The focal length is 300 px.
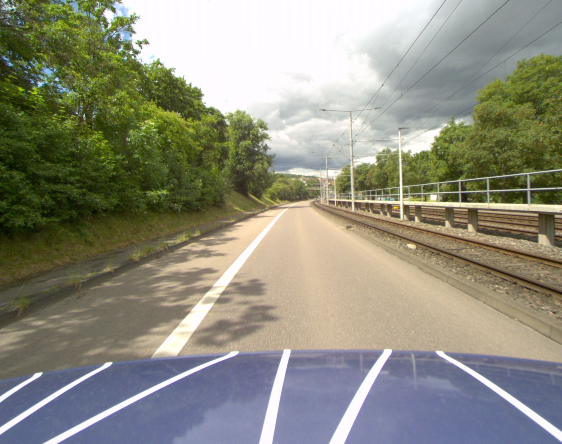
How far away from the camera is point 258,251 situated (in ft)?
31.3

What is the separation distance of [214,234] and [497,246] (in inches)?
430

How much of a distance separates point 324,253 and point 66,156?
25.3 ft

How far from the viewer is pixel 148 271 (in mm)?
7369

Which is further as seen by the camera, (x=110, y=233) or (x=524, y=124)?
(x=524, y=124)

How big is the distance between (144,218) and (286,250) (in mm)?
7132

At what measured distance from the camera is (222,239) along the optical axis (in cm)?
1266

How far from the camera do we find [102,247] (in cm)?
893

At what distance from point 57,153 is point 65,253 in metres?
2.75

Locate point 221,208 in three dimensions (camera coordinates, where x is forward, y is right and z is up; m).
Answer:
(25.71, -5.09, 1.20)

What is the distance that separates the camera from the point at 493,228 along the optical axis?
1171 cm

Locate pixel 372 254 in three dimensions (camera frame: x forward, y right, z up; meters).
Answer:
(8.31, 2.56, -0.89)

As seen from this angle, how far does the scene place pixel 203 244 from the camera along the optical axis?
1138 centimetres

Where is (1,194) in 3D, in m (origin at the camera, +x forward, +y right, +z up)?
(6.24, -5.73, 0.58)

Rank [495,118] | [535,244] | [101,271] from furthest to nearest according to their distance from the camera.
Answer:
[495,118], [535,244], [101,271]

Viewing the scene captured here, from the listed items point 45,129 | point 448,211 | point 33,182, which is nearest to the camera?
point 33,182

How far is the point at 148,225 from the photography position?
12.5m

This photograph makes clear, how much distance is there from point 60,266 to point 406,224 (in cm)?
1470

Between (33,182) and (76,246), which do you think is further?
(76,246)

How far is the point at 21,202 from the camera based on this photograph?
6.37 m

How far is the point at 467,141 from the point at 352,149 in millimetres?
11675

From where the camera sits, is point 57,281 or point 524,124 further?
point 524,124

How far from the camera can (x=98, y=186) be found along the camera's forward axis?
9.70 m
